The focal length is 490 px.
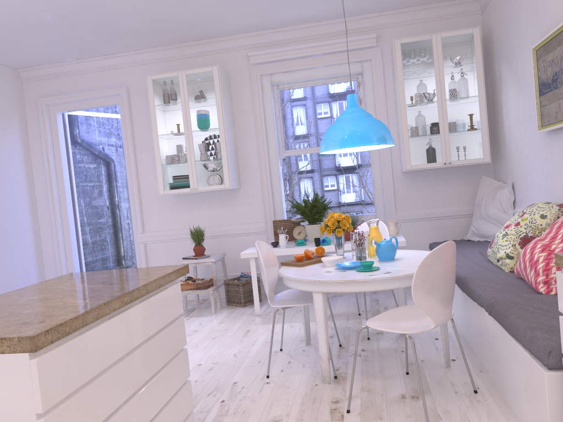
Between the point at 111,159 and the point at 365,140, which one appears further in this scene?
the point at 111,159

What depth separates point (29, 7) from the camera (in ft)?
13.7

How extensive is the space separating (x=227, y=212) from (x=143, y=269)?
10.5 ft

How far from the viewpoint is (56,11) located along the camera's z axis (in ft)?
14.1

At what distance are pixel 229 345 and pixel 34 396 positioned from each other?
8.45 ft

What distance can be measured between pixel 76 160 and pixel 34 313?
508cm

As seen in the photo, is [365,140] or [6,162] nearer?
[365,140]

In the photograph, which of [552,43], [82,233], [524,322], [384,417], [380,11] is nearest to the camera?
[524,322]

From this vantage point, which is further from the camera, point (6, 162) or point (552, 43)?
point (6, 162)

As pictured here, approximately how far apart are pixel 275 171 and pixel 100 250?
268 centimetres

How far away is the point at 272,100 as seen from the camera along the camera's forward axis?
5.51m

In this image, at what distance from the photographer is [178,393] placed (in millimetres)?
2191

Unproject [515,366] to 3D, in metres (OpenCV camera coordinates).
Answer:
(1.07, 0.71, 2.23)

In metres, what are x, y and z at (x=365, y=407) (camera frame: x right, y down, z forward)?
(0.44, 1.02, 2.53)

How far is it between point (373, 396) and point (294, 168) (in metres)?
6.42

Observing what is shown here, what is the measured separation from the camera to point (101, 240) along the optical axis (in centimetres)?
649

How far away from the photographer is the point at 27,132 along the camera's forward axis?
5.98m

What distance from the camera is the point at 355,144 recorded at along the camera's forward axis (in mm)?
3341

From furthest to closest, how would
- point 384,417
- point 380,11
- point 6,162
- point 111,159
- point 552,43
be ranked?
1. point 111,159
2. point 6,162
3. point 380,11
4. point 552,43
5. point 384,417

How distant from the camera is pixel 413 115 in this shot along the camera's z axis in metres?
4.83

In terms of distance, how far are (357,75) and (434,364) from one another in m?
3.42

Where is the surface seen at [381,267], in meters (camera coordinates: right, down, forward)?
(0.62, 0.35, 3.01)

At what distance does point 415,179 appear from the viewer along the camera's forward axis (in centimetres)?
524
